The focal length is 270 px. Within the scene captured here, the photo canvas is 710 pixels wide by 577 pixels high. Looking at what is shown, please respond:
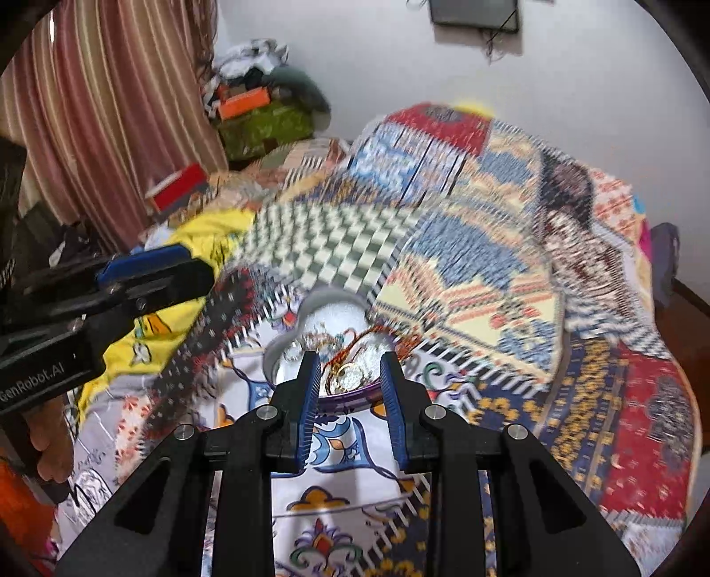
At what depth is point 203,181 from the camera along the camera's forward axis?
3.419ft

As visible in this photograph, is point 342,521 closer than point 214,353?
Yes

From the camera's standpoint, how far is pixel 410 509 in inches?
5.54

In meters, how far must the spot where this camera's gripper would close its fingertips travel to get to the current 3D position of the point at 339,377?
0.065

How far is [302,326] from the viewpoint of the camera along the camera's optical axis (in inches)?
8.67

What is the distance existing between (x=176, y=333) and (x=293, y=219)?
0.896 feet

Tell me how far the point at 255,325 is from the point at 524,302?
25.4cm

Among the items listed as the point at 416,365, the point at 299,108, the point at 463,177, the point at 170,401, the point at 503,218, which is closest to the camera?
the point at 416,365

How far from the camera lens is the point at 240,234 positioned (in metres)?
0.486

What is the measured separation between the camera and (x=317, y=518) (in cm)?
14.2

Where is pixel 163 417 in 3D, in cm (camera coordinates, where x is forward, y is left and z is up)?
(22.4, 19.6, -13.4)

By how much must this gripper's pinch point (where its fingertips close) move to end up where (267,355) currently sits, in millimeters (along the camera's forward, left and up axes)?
(68, 60, -10)

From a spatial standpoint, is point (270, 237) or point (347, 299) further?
point (270, 237)

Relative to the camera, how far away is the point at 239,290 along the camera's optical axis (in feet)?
0.950

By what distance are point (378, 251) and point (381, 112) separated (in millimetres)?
1417

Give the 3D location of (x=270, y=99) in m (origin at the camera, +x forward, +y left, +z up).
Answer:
(1.184, 0.417, 1.062)

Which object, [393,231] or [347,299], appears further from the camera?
[393,231]

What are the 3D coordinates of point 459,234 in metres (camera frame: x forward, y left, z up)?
(0.271, -0.121, 0.063)

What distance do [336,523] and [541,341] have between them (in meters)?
0.207

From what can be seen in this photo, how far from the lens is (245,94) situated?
3.606 ft

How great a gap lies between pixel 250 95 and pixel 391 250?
4.659ft

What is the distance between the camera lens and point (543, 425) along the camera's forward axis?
15.2cm

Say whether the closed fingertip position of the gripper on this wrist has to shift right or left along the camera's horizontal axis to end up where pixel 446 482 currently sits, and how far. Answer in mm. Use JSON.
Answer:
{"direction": "right", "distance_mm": 22}

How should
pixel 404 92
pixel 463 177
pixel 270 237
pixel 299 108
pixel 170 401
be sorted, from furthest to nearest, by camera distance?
1. pixel 299 108
2. pixel 404 92
3. pixel 463 177
4. pixel 270 237
5. pixel 170 401

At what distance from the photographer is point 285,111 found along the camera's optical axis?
51.68 inches

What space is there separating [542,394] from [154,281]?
0.255 metres

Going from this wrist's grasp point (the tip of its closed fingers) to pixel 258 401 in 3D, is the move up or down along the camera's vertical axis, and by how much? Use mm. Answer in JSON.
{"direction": "down", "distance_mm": 51}
